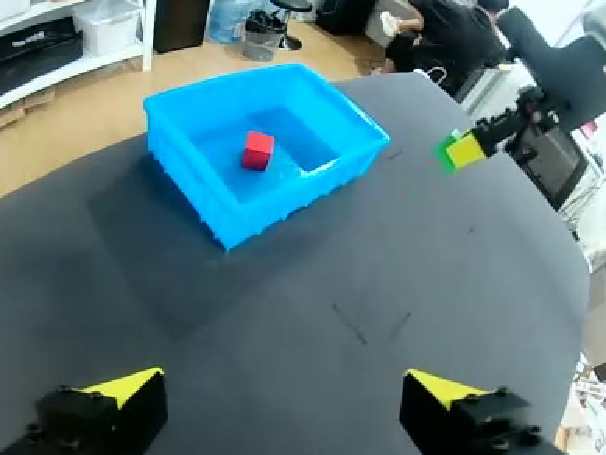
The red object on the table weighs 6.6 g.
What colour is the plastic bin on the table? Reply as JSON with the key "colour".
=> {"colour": "blue"}
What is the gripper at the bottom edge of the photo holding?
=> Nothing, its jaws are open
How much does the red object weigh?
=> 6.6 g
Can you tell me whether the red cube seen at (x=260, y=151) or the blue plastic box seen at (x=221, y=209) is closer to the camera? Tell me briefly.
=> the blue plastic box
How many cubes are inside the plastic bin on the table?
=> There is one cube inside the bin.
